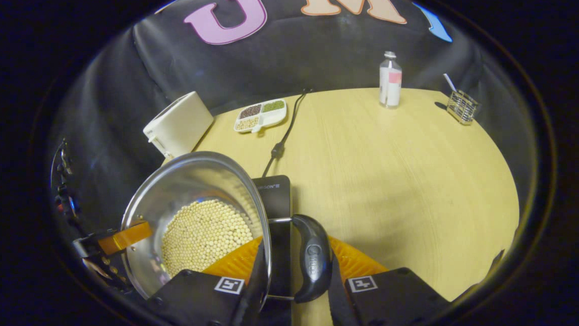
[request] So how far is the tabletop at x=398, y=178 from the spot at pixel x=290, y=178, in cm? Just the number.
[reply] 20.0
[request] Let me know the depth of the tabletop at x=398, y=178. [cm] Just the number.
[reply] 24.3
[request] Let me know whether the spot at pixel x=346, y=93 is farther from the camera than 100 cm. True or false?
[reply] false
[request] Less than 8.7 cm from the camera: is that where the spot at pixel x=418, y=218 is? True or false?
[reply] false
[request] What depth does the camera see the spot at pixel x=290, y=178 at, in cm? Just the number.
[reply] 29.8
